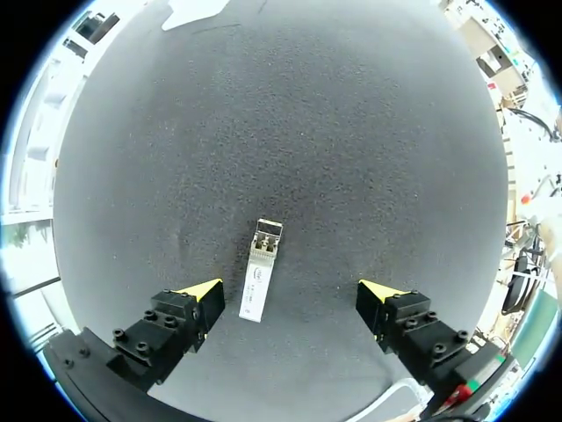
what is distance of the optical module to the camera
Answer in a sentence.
I'd estimate 9.6cm.
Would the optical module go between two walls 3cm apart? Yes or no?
yes
